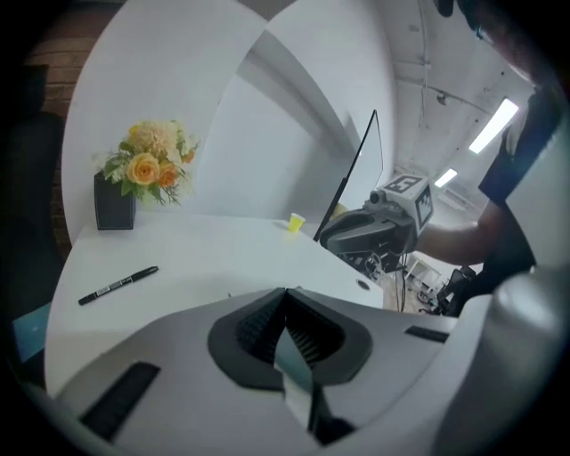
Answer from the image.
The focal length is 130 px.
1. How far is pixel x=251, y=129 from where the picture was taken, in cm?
55.2 centimeters
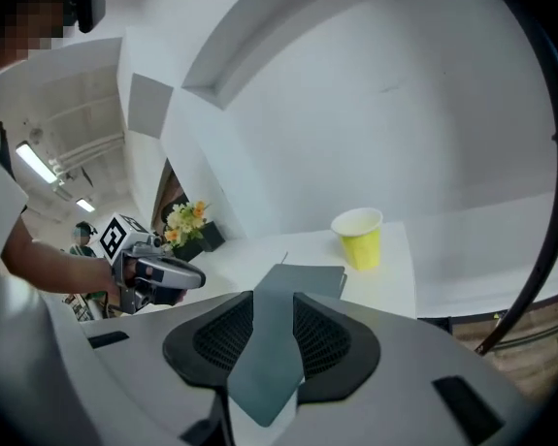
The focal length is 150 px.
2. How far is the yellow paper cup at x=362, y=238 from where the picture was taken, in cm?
17.2 centimeters
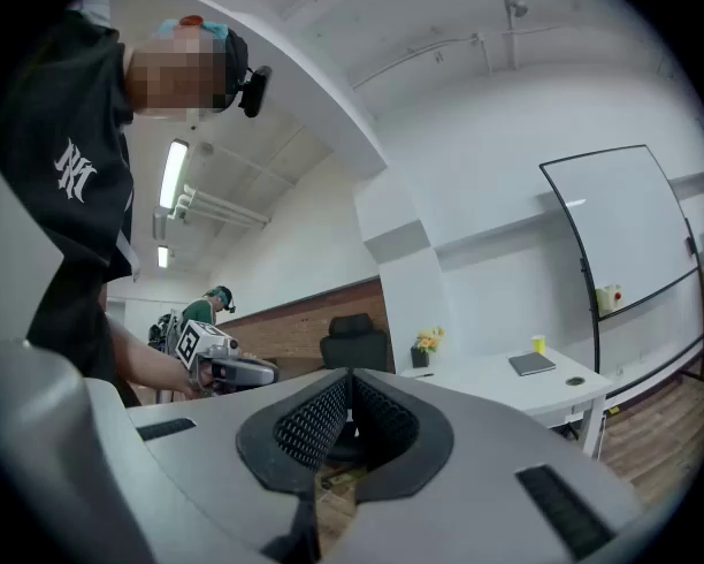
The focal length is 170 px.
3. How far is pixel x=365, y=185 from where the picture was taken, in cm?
121.7 centimeters
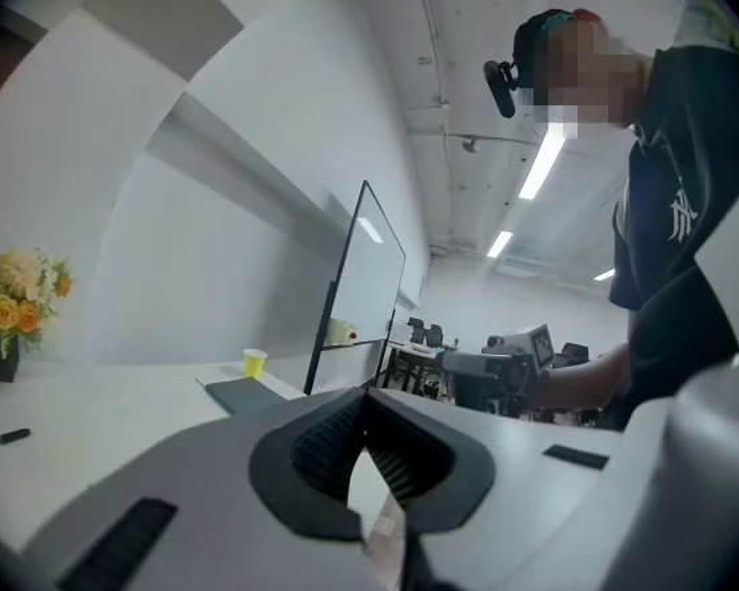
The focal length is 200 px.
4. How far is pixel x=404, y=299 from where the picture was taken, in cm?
359.2 centimeters
